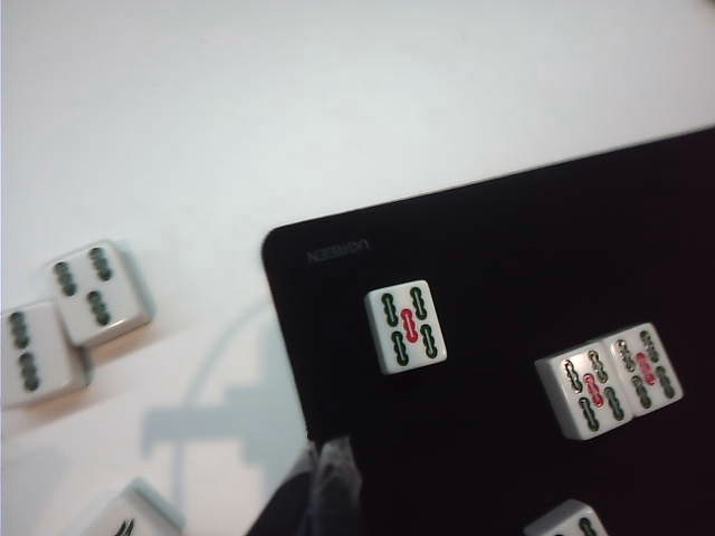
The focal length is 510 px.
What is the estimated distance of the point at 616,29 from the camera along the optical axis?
374mm

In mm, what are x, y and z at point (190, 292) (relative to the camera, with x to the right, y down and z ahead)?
(-95, 12, 273)

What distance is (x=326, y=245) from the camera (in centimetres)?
28.9

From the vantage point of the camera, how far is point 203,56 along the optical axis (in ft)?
1.026

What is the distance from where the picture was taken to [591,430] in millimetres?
262

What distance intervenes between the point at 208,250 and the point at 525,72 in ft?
0.796

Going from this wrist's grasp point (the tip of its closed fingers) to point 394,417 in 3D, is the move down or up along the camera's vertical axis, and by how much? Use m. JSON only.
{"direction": "down", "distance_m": 0.040}

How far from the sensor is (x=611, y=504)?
27.4 centimetres

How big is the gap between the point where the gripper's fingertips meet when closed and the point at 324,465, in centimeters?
17.5

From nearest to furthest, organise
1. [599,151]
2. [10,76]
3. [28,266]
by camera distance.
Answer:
[28,266]
[10,76]
[599,151]

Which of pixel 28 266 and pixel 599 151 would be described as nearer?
pixel 28 266

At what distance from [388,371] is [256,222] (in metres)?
0.113

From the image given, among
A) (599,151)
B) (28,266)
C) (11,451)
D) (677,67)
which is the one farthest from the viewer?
(677,67)

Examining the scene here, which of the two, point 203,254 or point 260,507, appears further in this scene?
point 203,254

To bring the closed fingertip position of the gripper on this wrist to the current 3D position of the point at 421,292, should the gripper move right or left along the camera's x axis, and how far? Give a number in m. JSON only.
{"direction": "right", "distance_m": 0.038}

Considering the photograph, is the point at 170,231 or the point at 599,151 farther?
the point at 599,151

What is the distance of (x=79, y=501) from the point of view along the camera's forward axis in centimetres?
24.0

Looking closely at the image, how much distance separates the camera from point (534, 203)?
31.8cm

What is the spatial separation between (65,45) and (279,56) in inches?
4.91

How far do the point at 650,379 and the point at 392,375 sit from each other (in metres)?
0.139

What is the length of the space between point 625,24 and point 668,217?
155mm

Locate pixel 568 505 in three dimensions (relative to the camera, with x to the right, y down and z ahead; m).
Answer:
(0.105, 0.123, 0.266)

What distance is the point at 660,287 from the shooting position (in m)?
0.315

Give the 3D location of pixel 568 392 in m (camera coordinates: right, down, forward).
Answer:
(0.104, 0.064, 0.265)

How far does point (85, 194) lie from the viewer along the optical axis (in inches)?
10.93

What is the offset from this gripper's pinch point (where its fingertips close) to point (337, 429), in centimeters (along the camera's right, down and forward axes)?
(-0.6, 4.5, 16.9)

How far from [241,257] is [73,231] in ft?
0.290
